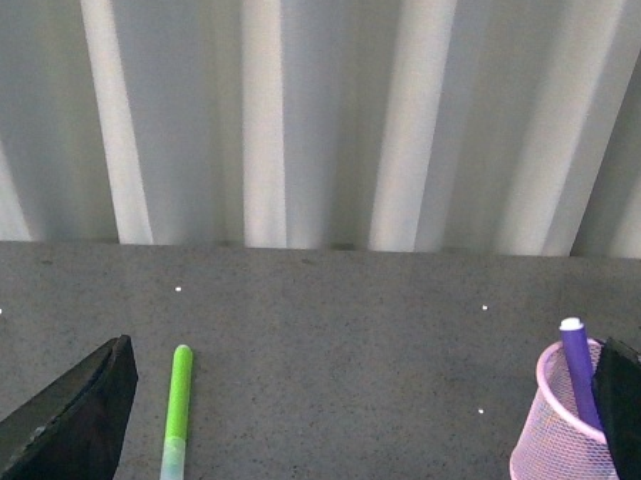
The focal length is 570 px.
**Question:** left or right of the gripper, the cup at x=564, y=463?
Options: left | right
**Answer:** right

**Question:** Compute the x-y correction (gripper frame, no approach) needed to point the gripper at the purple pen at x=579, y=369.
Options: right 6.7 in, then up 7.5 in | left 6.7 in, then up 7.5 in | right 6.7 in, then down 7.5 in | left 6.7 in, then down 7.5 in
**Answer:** right 6.7 in, then down 7.5 in

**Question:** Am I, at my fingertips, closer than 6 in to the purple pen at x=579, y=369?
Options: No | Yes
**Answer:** No

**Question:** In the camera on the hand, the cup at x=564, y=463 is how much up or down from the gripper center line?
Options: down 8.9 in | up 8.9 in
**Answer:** down 8.9 in

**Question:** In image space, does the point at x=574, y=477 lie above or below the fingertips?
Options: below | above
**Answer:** below

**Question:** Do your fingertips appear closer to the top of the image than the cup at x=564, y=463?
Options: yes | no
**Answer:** yes

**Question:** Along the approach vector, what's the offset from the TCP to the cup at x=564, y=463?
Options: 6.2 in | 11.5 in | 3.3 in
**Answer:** 6.2 in

